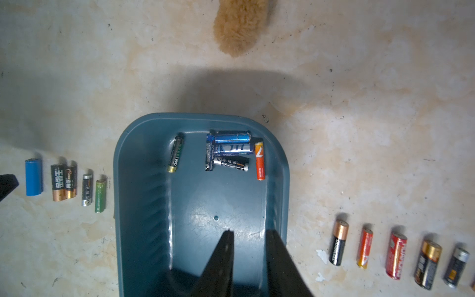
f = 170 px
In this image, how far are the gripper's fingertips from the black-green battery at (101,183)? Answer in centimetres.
24.0
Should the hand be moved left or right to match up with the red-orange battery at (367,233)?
right
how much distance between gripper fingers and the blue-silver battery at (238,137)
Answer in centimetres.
11.7
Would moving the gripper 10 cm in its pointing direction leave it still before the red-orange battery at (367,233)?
No.
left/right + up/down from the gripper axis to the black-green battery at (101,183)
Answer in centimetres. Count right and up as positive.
[-19.9, -5.7]
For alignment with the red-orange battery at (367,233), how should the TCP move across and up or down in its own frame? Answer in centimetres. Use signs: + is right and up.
[14.0, -8.4]
